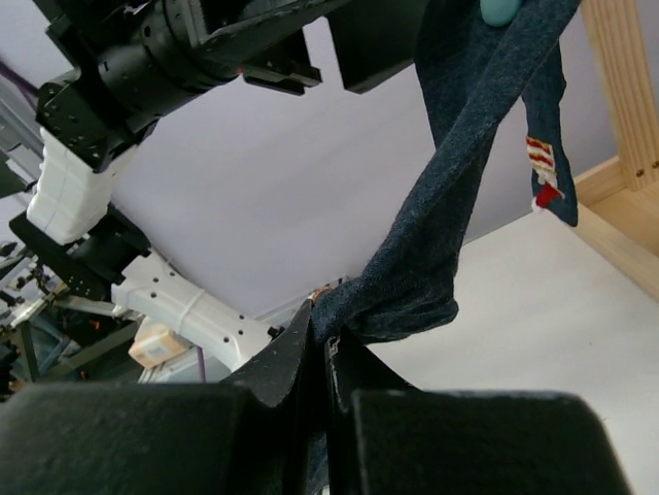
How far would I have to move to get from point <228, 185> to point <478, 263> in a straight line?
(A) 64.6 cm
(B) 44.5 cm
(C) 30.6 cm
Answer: (B)
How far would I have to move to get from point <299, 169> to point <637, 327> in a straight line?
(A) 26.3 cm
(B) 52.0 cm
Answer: (B)
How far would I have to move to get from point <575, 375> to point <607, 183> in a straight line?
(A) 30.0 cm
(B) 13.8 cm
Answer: (A)
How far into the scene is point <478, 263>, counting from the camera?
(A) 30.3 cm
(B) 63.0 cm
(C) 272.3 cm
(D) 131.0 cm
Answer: (B)
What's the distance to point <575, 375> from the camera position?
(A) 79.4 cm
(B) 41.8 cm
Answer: (B)
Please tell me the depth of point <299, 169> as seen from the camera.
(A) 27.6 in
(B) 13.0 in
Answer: (A)
